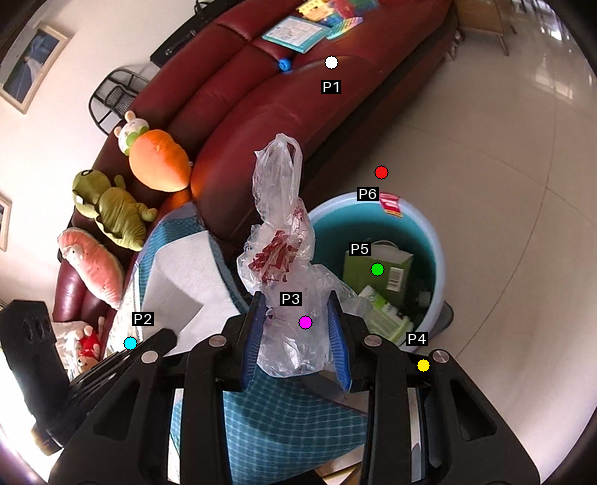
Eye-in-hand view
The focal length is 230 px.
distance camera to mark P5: 30.3 centimeters
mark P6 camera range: 81.2 centimeters
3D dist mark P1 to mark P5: 68.0 centimeters
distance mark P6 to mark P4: 85.7 centimeters
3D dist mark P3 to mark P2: 63.4 centimeters
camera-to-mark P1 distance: 57.9 centimeters
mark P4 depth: 6.4 centimeters
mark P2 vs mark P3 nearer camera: mark P3
